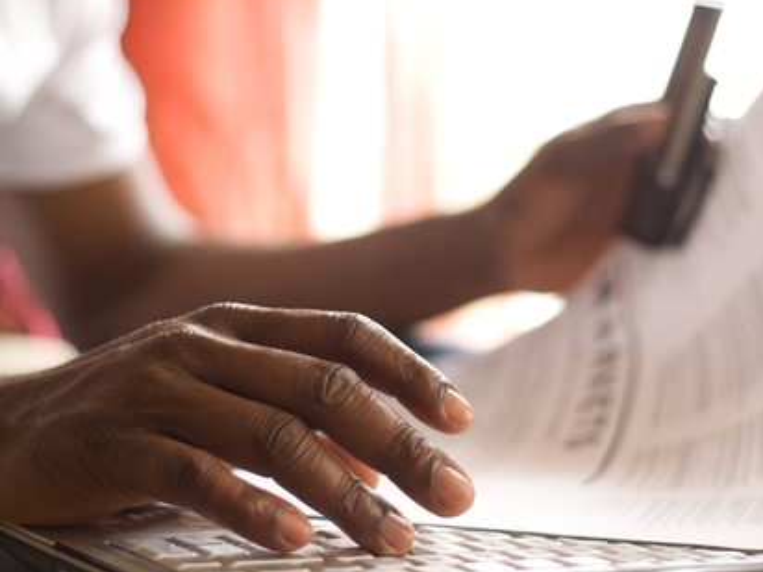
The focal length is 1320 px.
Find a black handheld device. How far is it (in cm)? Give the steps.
Location: (680, 147)
Edge pixels: (656, 245), (710, 6)
Span in pixels = sqrt((710 - 656)^2 + (245 - 6)^2) = 245 px
True span: about 14.5 cm
Distance from the camera = focal length * true span / span in pixels = 1320 * 14.5 / 245 = 78.1 cm
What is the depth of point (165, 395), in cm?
48.6
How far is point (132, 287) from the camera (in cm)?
94.0
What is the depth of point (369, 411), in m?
0.48
